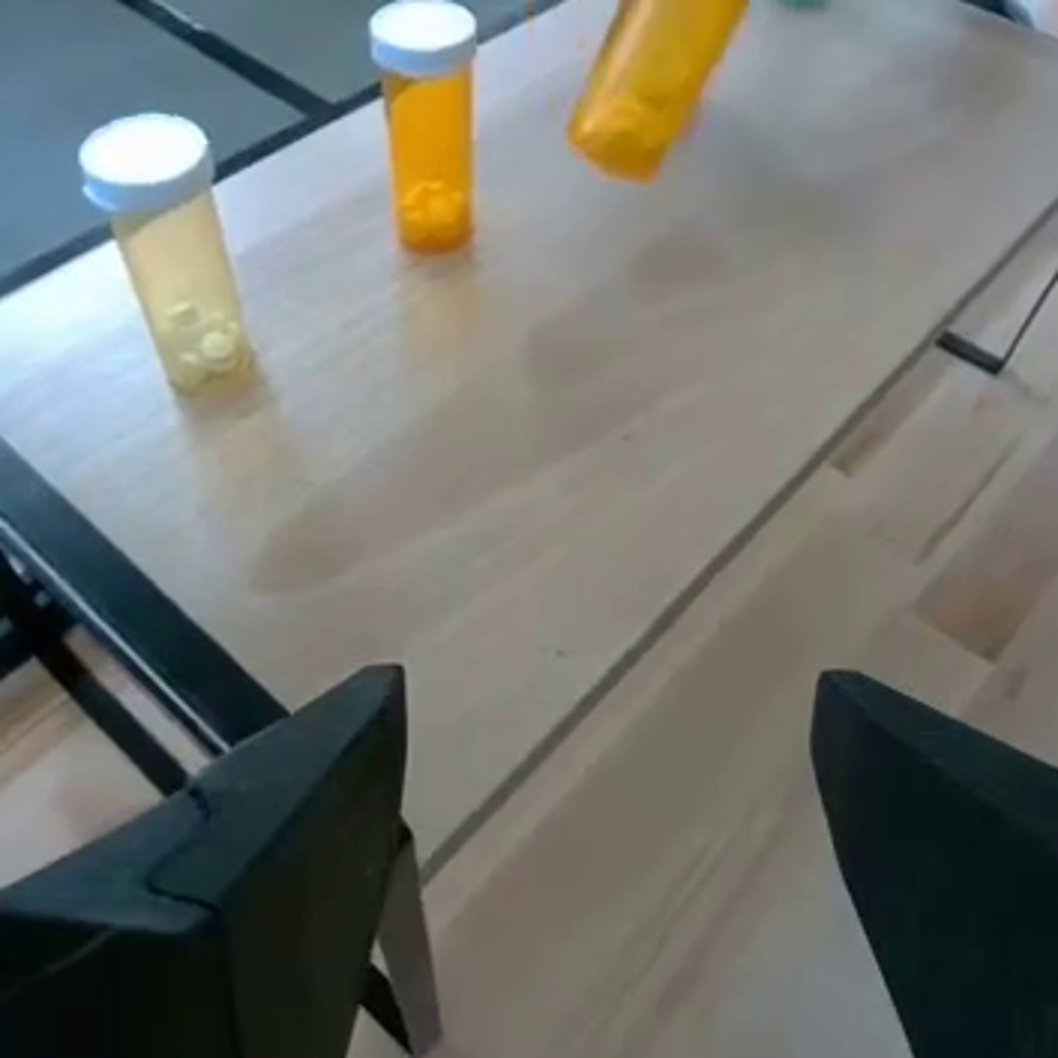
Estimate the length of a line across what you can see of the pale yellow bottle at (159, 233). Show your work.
True size: about 6.5 cm
Endpoints: (135, 115), (192, 393)
Size in pixels = sqrt((192 - 135)^2 + (393 - 115)^2) = 284 px
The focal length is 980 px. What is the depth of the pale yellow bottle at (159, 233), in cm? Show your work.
Depth = focal length * true size / size in pixels = 980 * 6.5 / 284 = 22.4 cm
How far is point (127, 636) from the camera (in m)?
0.167
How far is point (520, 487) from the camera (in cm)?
22.9
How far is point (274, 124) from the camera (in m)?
2.071
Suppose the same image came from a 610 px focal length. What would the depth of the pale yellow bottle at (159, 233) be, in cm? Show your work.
Depth = focal length * true size / size in pixels = 610 * 6.5 / 284 = 14.0 cm
